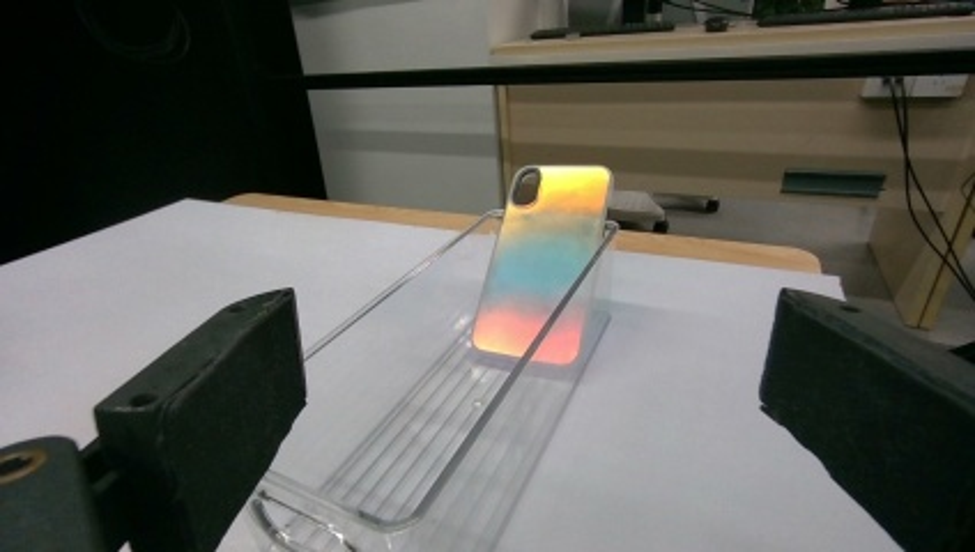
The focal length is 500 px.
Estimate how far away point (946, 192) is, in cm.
112.4
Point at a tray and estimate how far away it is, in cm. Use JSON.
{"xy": [417, 440], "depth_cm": 27.3}
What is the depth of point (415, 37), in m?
1.484
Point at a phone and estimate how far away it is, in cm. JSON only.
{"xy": [550, 235], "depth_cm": 34.1}
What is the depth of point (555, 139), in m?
1.501
